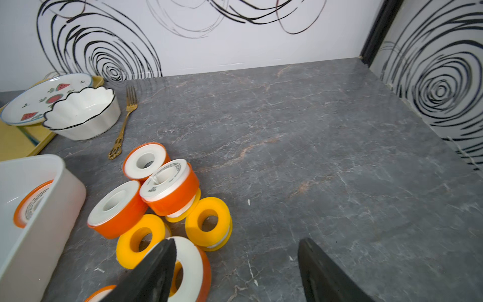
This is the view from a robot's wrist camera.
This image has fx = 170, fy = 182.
Q1. Left or right of the claw is the yellow spool at (129, 256)? Answer in JSON.
A1. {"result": "left"}

Q2. If the gripper moves 100 mm in the direction it points, is it still short of the yellow spool at (129, 256), or not? Answer in JSON.
A2. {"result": false}

Q3. From the tips of the fingers, how far is it to the orange-flanged sealing tape spool at (119, 210), in millimetres? Answer in JSON.
A3. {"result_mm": 179}

Q4. If I want the jaws centered on the yellow spool at (129, 256) vertically in the wrist view, how far up or down do I go, in millimetres? Answer in JSON. Count down as positive.
A4. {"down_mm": 103}

